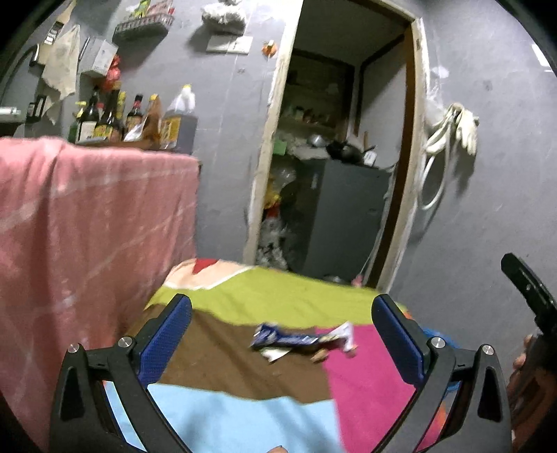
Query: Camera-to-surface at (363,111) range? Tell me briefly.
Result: It's 1637 mm away.
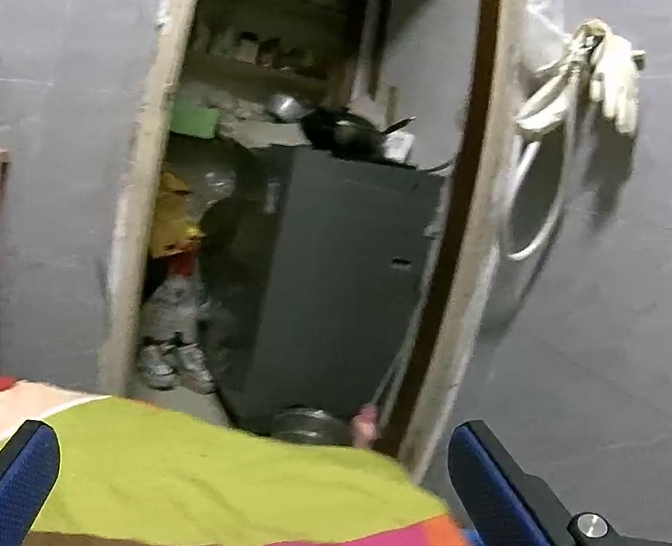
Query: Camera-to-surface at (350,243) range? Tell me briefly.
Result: It's 1264 mm away.
